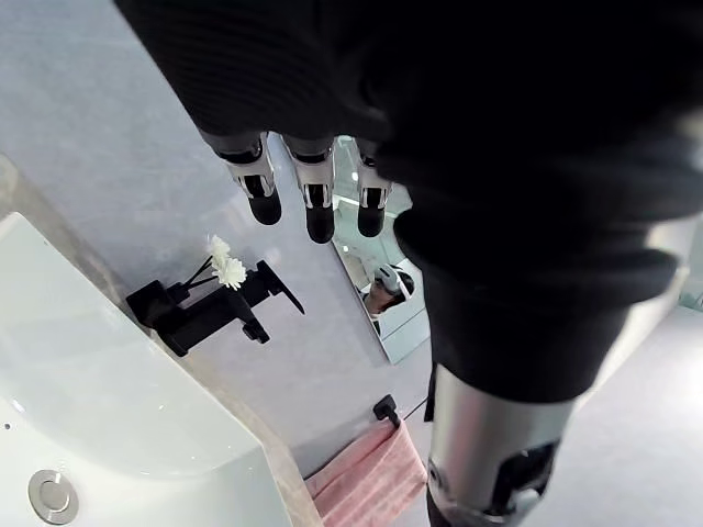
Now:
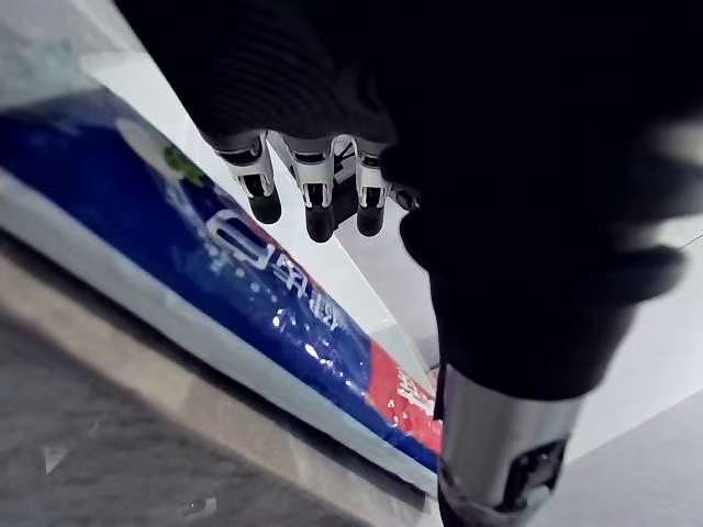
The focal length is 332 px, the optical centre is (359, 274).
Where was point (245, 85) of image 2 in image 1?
on the gripper
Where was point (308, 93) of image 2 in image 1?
on the gripper
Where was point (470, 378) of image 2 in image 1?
on the gripper
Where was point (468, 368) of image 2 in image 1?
on the gripper
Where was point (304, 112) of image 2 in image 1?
on the gripper
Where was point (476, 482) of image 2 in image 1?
on the gripper
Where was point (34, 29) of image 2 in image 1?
out of view
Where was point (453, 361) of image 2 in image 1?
on the gripper
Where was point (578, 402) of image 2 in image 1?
on the gripper
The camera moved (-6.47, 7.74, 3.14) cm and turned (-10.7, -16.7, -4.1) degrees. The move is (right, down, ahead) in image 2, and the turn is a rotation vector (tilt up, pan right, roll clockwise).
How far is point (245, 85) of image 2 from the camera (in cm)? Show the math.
In image 1: it moves with the camera, so can't triangulate
Estimated depth ≈ 6.7 cm
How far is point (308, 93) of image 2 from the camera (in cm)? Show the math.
In image 1: it moves with the camera, so can't triangulate
Estimated depth ≈ 6.4 cm
